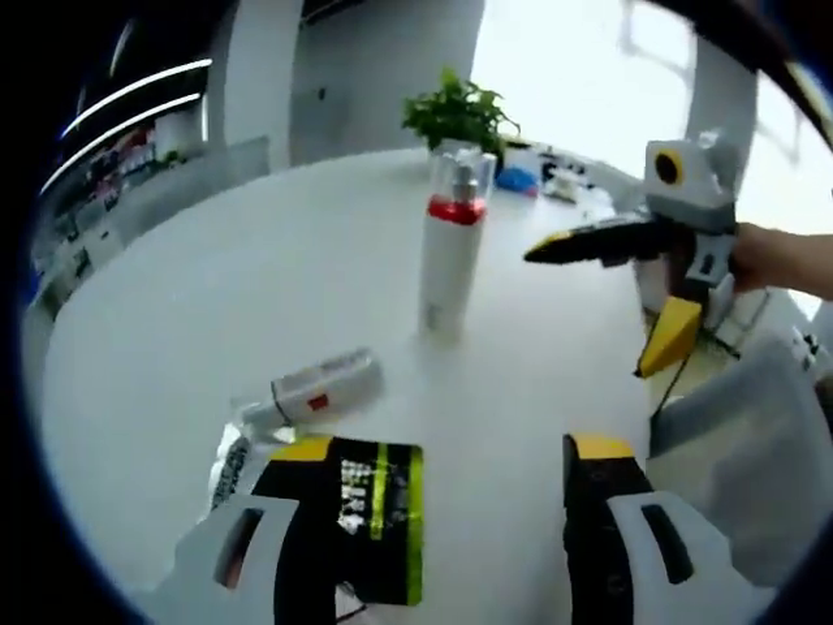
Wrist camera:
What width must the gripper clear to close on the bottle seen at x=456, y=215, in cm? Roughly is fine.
Probably around 4 centimeters.
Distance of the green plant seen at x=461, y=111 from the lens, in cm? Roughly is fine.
Roughly 67 centimeters.
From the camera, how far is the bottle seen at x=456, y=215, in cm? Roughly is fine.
I'd say 18 centimeters.
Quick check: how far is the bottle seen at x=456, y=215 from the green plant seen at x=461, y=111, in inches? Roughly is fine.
It comes to 30 inches.
